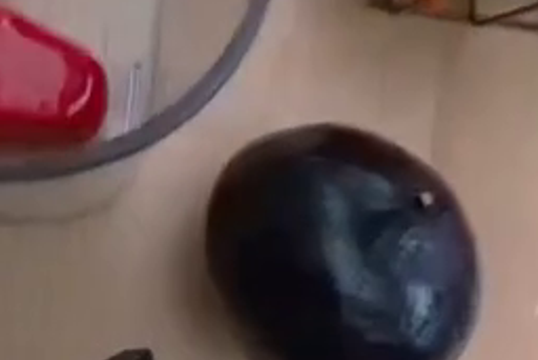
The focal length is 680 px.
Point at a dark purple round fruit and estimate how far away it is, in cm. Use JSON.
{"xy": [343, 264], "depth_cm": 14.0}
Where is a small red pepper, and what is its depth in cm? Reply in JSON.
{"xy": [24, 81], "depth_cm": 15.1}
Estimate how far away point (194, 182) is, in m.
0.183
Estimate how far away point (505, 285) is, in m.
0.211
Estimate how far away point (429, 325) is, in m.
0.146
